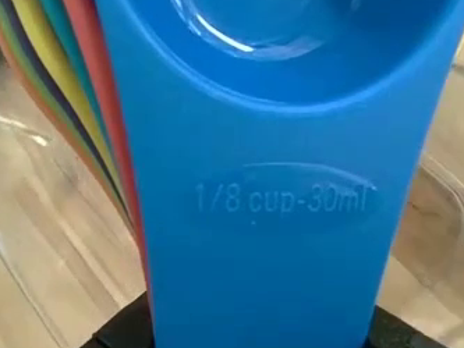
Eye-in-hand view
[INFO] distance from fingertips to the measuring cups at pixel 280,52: 2.4 inches
